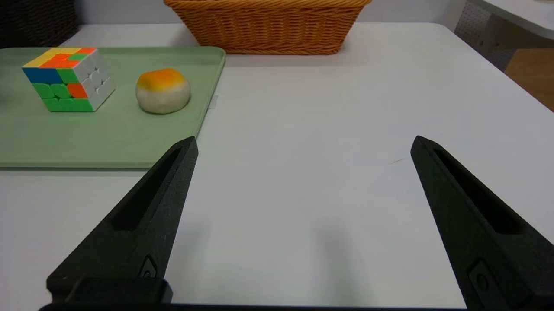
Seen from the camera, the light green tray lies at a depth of 29.8cm.
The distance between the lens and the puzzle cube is 29.9cm.
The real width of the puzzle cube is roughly 7.8cm.
